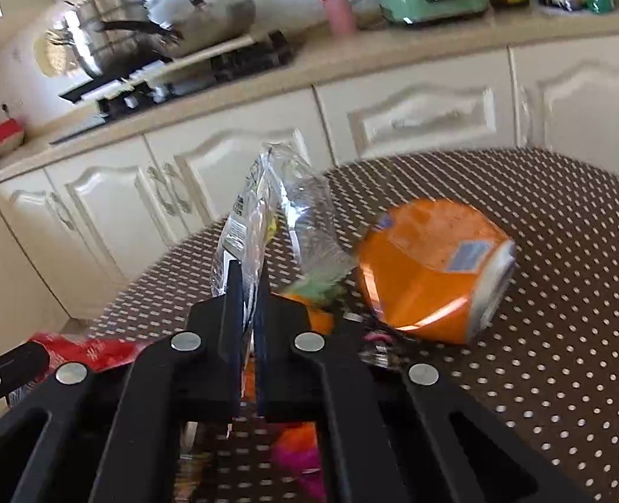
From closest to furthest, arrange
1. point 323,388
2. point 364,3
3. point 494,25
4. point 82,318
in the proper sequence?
point 323,388
point 494,25
point 364,3
point 82,318

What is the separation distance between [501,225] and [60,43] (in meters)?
1.222

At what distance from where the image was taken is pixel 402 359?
20.9 centimetres

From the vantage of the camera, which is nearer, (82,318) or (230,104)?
(230,104)

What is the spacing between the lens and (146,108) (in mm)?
746

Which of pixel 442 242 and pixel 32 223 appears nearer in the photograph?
pixel 442 242

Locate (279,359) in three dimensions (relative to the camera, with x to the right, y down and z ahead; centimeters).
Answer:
(-0.6, 2.4, 7.9)

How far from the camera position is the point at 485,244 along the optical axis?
191mm

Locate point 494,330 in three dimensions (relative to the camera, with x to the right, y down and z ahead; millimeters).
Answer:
(116, 53, 205)

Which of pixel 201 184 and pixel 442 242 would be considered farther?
pixel 201 184

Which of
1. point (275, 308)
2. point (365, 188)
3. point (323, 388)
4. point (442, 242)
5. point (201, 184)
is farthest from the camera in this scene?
point (201, 184)

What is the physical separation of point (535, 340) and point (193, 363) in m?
0.199

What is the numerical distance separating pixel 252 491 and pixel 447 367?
4.92 inches

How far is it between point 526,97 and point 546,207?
0.468 metres

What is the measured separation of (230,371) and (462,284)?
0.490 ft

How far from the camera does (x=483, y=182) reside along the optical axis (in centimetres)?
33.0

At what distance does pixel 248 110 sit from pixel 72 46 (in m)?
0.685

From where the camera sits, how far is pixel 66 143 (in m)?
0.770

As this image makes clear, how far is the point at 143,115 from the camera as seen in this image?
70.2 centimetres

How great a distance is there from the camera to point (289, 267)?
31.0 cm

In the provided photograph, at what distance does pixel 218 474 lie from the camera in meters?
0.173

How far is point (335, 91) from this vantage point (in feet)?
2.083

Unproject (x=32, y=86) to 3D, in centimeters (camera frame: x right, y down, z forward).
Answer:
(-128.6, -72.3, 121.7)
